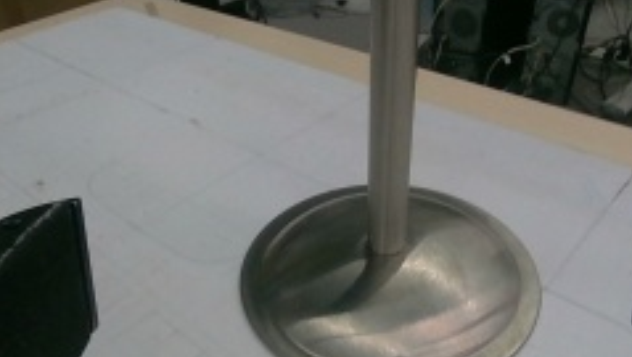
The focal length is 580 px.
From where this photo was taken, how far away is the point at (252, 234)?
Around 320 mm

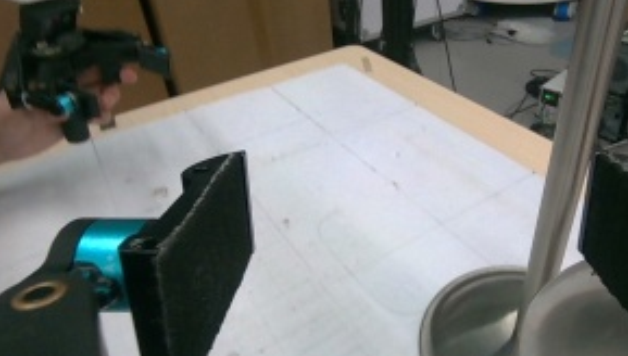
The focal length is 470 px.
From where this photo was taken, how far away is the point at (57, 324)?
Around 59 mm

